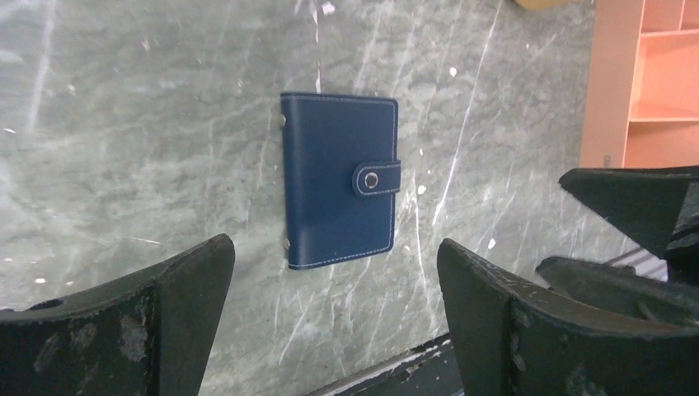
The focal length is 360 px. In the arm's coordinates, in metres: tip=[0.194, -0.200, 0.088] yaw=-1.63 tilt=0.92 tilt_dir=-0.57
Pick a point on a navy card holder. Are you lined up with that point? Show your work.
Navy card holder: pixel (340, 127)
Going straight down, the gripper lands at: (268, 215)
Offset right in the image ~ 0.039 m
Offset up in the image ~ 0.052 m
Image right, in the arm's axes = (cos(yaw), sin(yaw)) = (cos(-1.63), sin(-1.63)) = (-0.059, -0.998)
Image up, in the arm's axes = (-sin(yaw), cos(yaw)) = (0.998, -0.059)
Move = offset right * image right + offset up * image up = 0.039 * (-0.059, -0.998) + 0.052 * (0.998, -0.059) = (0.050, -0.042) m
Goal = tip + move = (0.194, -0.200) + (0.050, -0.042) = (0.244, -0.242) m
Length of the move = sqrt(0.050**2 + (-0.042)**2) = 0.065 m
Lined up (within 0.02 m)? 0.065 >= 0.02, so no
